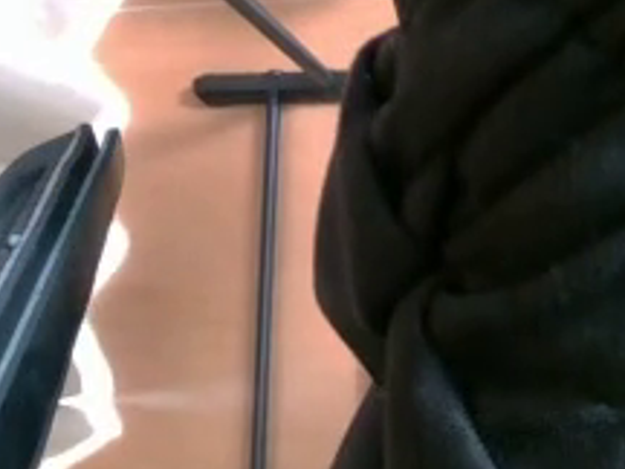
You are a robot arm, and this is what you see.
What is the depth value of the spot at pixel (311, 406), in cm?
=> 124.1 cm
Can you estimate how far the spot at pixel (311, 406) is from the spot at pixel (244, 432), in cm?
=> 9.8 cm
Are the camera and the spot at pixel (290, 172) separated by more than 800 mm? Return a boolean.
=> true
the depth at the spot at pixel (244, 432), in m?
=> 1.265 m
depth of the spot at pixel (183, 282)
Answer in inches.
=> 51.5 in
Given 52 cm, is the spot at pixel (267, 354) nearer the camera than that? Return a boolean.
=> false
